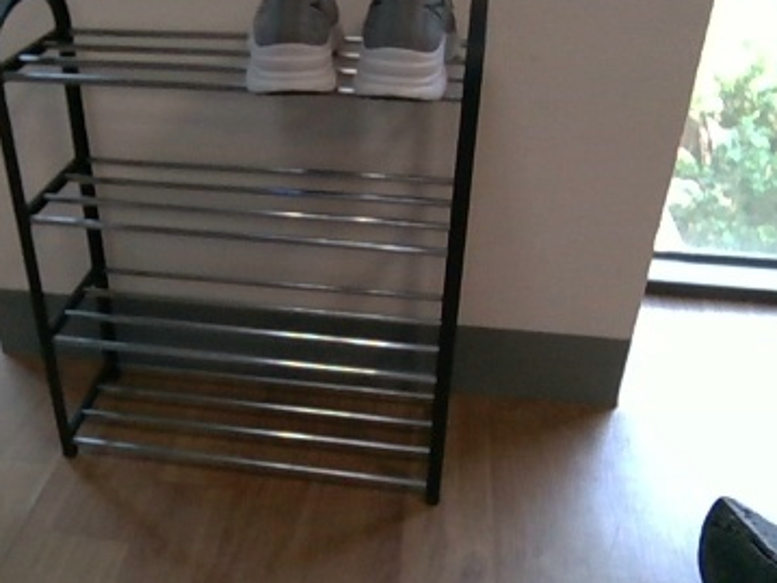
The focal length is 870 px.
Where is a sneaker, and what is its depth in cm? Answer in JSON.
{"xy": [295, 40], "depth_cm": 76.8}
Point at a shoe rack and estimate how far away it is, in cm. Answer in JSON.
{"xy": [299, 393], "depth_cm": 123.0}
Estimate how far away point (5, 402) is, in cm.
123.8
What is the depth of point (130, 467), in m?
1.088
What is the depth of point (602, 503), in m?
1.024
